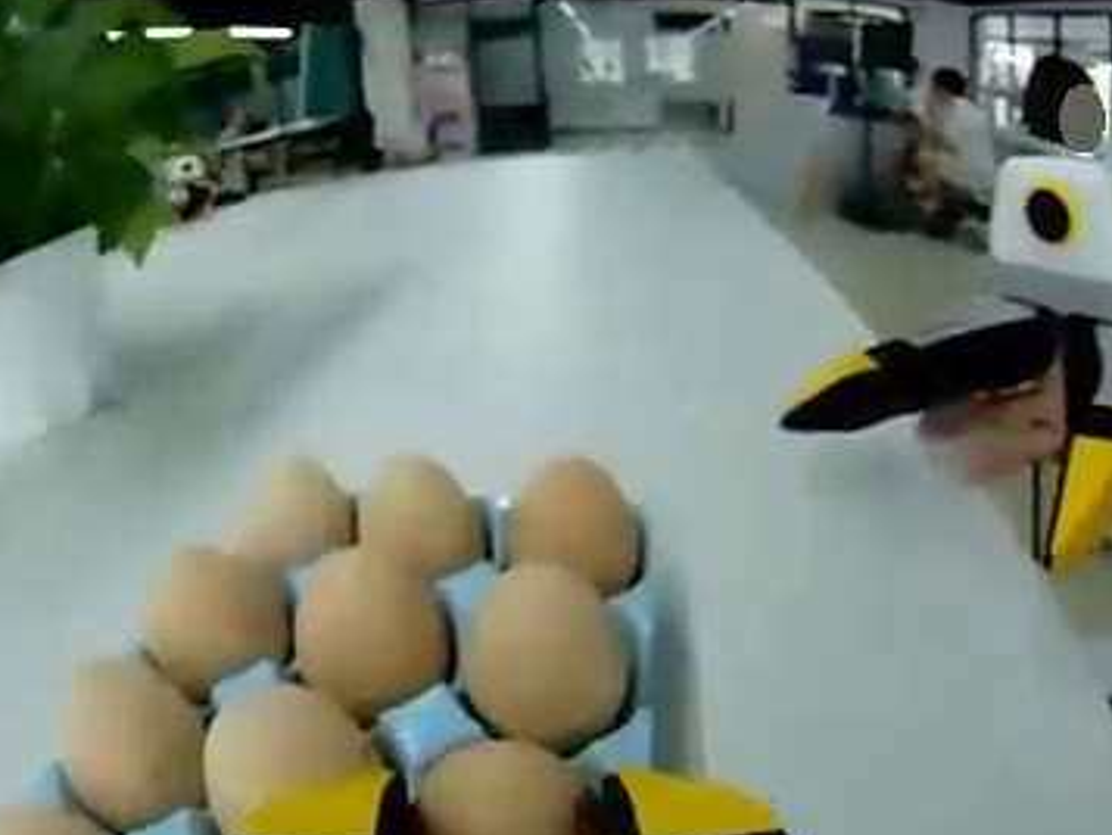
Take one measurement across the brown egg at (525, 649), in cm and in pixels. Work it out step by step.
Real span ≈ 3.9 cm
Opposite edges: (468, 631), (629, 681)
Span in pixels = sqrt((629 - 468)^2 + (681 - 631)^2) = 169 px
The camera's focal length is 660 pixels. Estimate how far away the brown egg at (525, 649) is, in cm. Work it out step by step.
Depth = focal length * real span / span in pixels = 660 * 3.9 / 169 = 15.2 cm
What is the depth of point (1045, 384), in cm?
21.5
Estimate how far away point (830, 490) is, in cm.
25.9
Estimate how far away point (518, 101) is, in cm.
512.5
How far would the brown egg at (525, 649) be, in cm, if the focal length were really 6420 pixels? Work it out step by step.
Depth = focal length * real span / span in pixels = 6420 * 3.9 / 169 = 148.2 cm
